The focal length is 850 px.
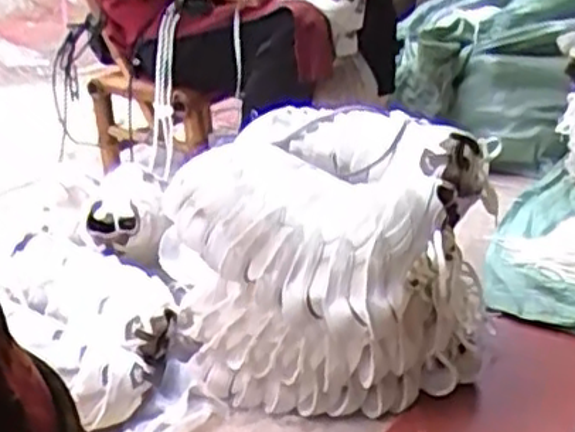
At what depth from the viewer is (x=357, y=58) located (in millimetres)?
1801

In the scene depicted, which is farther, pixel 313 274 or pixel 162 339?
pixel 162 339

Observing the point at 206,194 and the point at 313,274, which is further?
the point at 206,194

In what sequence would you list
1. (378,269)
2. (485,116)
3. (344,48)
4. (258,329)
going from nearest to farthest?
1. (378,269)
2. (258,329)
3. (344,48)
4. (485,116)

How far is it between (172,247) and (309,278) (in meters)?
0.400

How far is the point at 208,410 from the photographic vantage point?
125.6cm

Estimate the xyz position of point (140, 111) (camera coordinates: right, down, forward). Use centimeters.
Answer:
(-32.0, -22.9, 189.7)

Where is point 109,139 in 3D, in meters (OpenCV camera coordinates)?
(-0.413, -0.177, 2.018)

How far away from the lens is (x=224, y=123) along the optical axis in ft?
7.502

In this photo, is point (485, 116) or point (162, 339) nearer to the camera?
point (162, 339)

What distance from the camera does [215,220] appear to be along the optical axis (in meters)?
1.178

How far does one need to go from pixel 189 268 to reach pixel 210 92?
22.46 inches

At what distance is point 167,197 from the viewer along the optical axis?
1.293m

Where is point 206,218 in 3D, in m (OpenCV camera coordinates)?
(-0.114, 0.004, 1.204)

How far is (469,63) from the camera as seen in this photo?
78.68 inches

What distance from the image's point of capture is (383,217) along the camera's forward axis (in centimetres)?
105.6

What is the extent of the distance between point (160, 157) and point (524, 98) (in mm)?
840

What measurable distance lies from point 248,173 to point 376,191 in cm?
19.5

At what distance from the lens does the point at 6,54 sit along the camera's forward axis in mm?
2764

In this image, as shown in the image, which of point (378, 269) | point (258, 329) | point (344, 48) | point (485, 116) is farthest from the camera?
point (485, 116)

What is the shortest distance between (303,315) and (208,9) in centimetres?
85.1

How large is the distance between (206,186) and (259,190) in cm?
9.7

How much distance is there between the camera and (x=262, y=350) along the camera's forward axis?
120.4 centimetres
